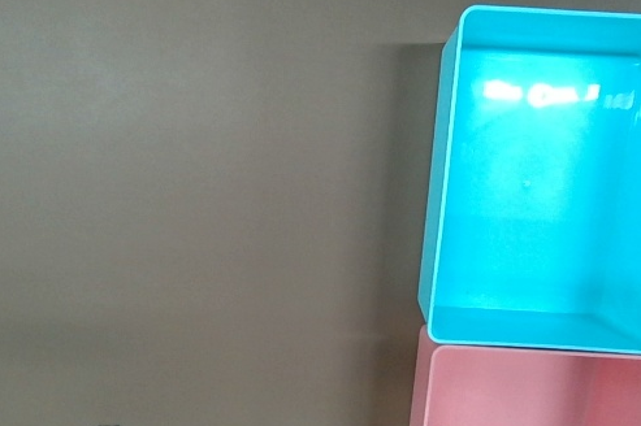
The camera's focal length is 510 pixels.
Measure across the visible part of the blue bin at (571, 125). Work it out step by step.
True size: about 32.3 cm
Edges: (551, 347), (585, 12)
Size in pixels = sqrt((585 - 551)^2 + (347 - 12)^2) = 337 px
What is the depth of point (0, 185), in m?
0.583
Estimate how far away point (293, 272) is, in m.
0.598
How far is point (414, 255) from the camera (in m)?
0.593
